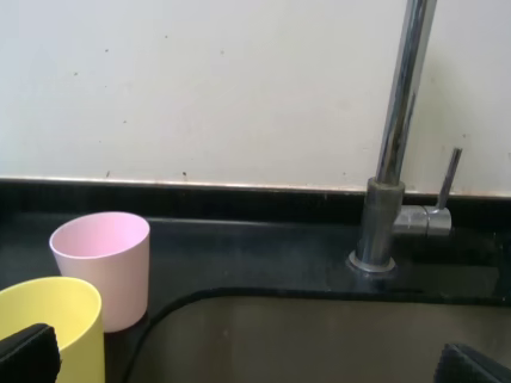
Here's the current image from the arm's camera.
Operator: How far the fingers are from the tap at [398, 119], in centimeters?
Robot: 32.5
